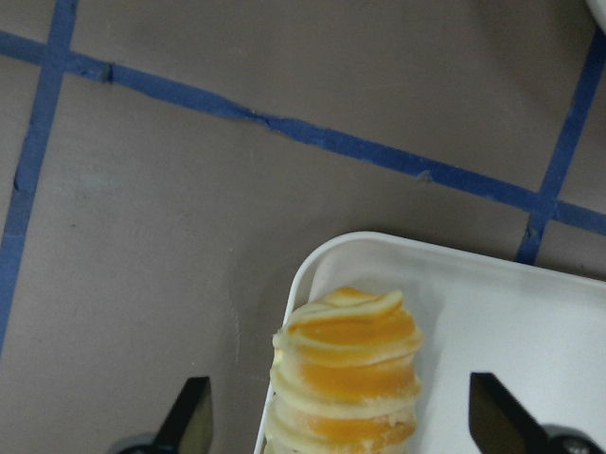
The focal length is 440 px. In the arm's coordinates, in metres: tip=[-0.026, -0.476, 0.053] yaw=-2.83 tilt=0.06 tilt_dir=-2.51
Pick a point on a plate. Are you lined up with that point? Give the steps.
Plate: at (526, 323)
Going straight down, the gripper lands at: (335, 376)
Error right in the image ≈ 0.100 m
Error up in the image ≈ 0.004 m
Image right, in the arm's axes = (cos(yaw), sin(yaw)) = (cos(-2.83), sin(-2.83)) = (-0.952, -0.307)
Image up, in the arm's axes = (-sin(yaw), cos(yaw)) = (0.307, -0.952)
Move = error right × image right + error up × image up = 0.100 × (-0.952, -0.307) + 0.004 × (0.307, -0.952) = (-0.094, -0.035) m
Goal = tip + move = (-0.026, -0.476) + (-0.094, -0.035) = (-0.120, -0.511) m
Distance to move = √((-0.094)² + (-0.035)²) = 0.100 m
Lined up (within 0.02 m)? 0.100 ≥ 0.02, so no
